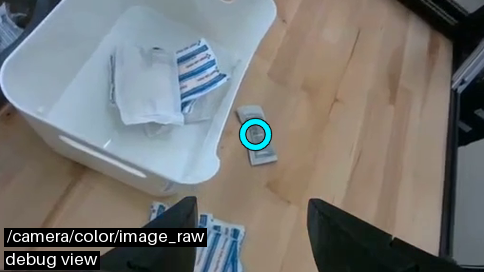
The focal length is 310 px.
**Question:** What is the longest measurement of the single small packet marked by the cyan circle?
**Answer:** ~6.4cm

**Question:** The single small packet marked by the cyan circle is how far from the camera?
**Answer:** ~31.2cm

